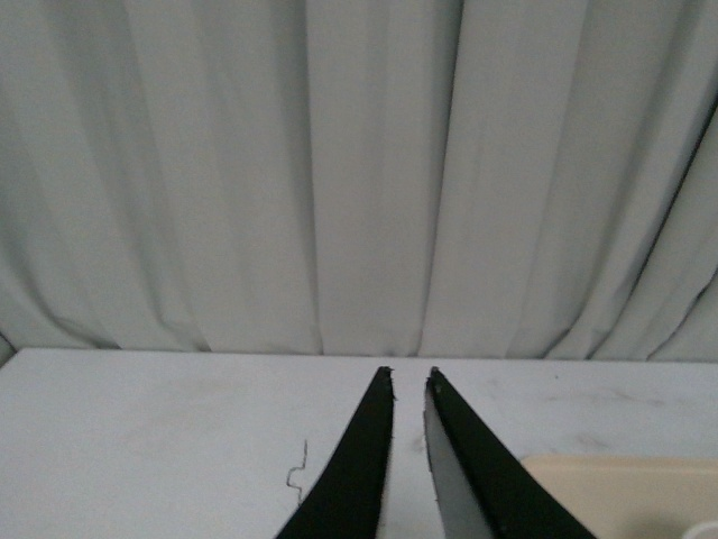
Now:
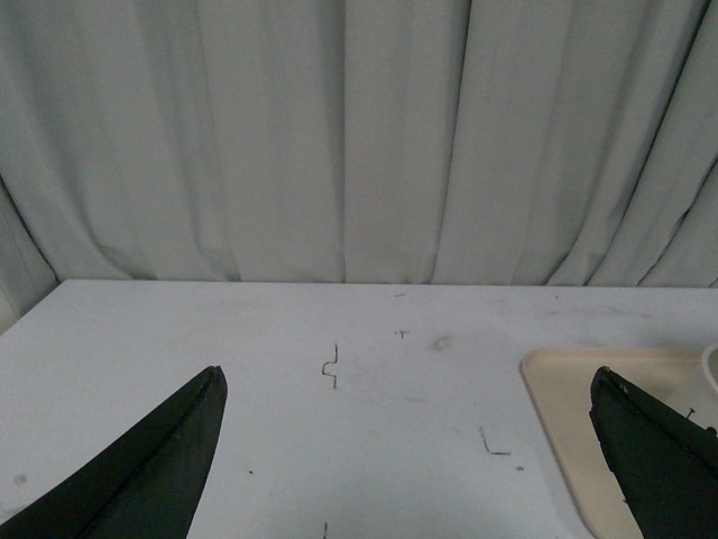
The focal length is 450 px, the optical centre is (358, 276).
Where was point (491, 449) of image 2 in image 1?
out of view
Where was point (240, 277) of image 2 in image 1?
[209, 348]
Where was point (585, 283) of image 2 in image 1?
[588, 357]
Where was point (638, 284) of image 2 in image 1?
[649, 358]
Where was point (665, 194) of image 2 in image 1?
[680, 274]
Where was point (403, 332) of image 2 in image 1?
hidden
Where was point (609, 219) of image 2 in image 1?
[616, 296]
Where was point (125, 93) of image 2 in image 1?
[63, 170]
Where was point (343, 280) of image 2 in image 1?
[321, 351]
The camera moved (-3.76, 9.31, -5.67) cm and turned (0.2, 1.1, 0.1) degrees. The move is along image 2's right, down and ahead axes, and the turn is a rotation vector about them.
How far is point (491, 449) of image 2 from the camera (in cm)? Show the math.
Same point in image 1: out of view, so can't triangulate
Depth ≈ 39.0 cm
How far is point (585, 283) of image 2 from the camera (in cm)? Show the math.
Same point in image 1: (588, 357)
Lens distortion: small
Without the rotation = (588, 357) rotated by (-0.2, -1.1, -0.1) degrees = (577, 357)
Shift in y = 357 − 283 = 74 px
Pixels from centre = 357 − 276 = 81 px
Depth = (focal length × move down − pixels from centre × move ahead) ÷ shift = (450 × 9.31 − 81 × (-5.67)) ÷ 74 = (4189.5 − (-459.27)) ÷ 74 = 4648.77 ÷ 74 = 62.8 cm
